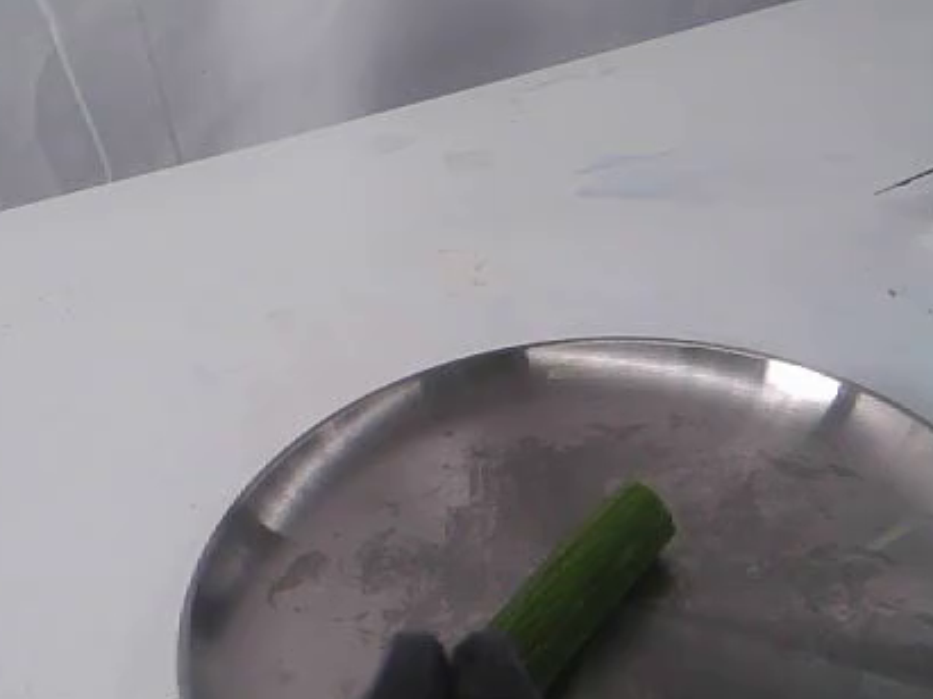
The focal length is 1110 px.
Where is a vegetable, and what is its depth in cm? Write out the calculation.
Position in the image: (591, 570)
Opposite edges: (553, 554), (615, 606)
Span in the image = √((615 - 553)² + (606 - 554)²) = 81 px
Physical span ≈ 2.4 cm
Distance from the camera = focal length × physical span / span in the image = 1110 × 2.4 / 81 = 32.9 cm
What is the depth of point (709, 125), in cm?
64.9
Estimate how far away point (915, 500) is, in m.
0.358
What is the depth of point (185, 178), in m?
0.693
